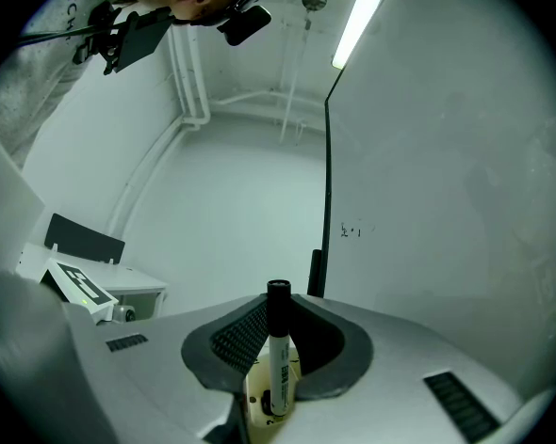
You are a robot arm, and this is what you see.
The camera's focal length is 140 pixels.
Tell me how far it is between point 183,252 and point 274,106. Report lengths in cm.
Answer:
roughly 244.6cm
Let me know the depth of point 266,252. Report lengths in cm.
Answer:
roughly 146.9cm
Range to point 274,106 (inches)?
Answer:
roughly 75.4in
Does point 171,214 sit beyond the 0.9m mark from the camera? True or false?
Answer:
true
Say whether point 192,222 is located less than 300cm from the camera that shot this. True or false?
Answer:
true
